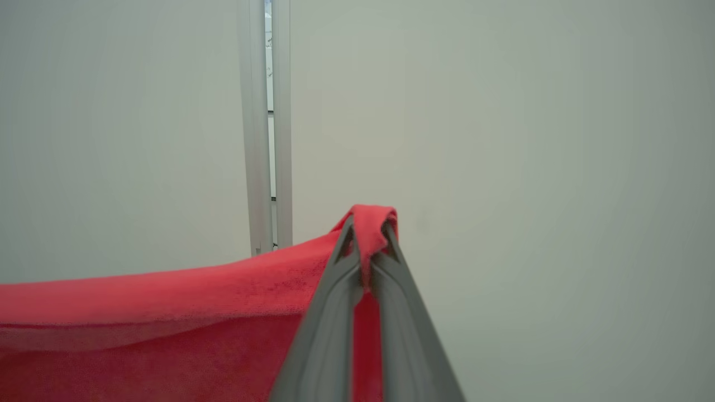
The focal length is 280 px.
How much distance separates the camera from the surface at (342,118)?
18.7 in
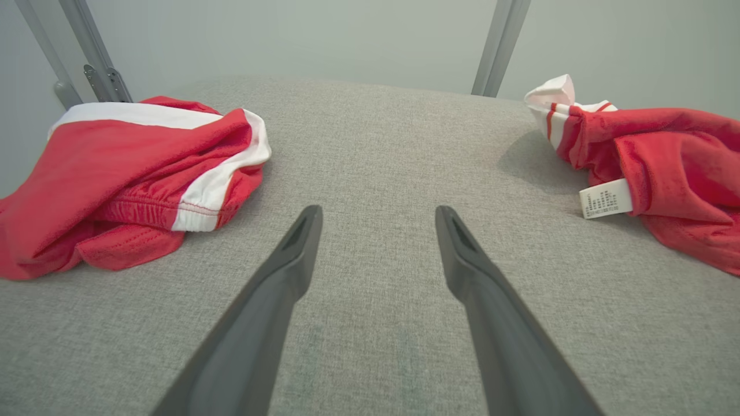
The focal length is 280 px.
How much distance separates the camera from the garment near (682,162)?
7.1 in
